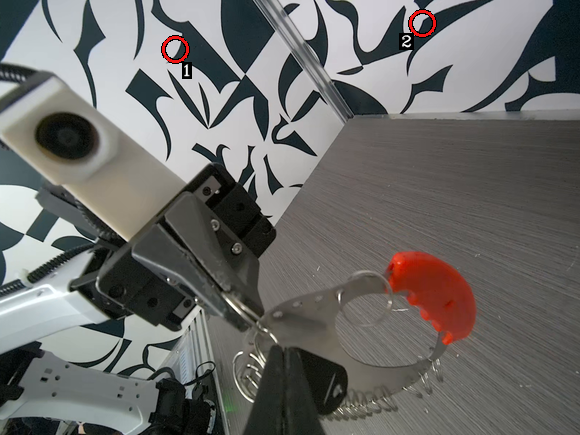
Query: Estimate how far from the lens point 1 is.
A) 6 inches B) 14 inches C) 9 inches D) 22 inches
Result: D)
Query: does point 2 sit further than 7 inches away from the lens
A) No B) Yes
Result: B)
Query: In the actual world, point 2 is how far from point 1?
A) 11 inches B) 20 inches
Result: B)
